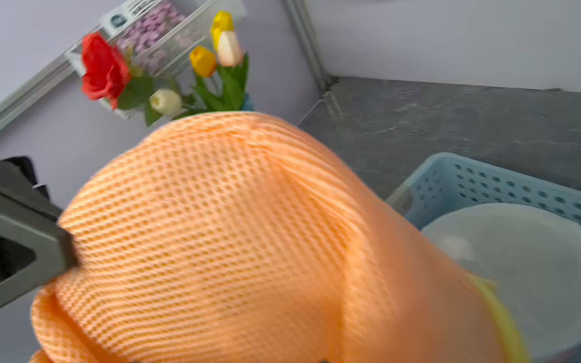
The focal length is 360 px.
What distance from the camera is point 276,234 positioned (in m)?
0.134

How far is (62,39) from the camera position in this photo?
1.805 ft

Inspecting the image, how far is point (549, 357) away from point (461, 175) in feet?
0.663

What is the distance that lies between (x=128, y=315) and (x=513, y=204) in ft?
1.482

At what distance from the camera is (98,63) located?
418mm

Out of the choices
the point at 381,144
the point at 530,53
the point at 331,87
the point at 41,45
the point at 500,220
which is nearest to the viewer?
the point at 500,220

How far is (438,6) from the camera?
644 millimetres

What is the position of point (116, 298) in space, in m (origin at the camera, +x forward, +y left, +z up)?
(0.136, 0.070, -0.044)

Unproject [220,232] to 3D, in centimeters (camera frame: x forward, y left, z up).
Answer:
(13.2, 2.6, -1.8)

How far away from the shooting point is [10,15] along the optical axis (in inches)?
19.50

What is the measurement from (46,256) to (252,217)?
0.286 feet

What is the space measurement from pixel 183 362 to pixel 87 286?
0.048 m

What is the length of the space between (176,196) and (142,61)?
0.442 m

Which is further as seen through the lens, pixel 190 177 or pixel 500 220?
pixel 500 220

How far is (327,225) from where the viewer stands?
0.136 meters

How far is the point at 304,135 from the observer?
140 mm

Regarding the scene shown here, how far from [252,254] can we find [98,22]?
619 millimetres

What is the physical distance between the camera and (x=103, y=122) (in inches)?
24.28

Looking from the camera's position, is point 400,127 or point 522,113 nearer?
point 522,113

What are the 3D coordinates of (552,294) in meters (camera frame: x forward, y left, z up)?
(0.390, -0.237, -0.098)

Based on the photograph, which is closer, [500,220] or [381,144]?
[500,220]

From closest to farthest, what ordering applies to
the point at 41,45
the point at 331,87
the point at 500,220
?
the point at 500,220, the point at 41,45, the point at 331,87

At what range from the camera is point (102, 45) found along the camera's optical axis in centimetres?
41.8
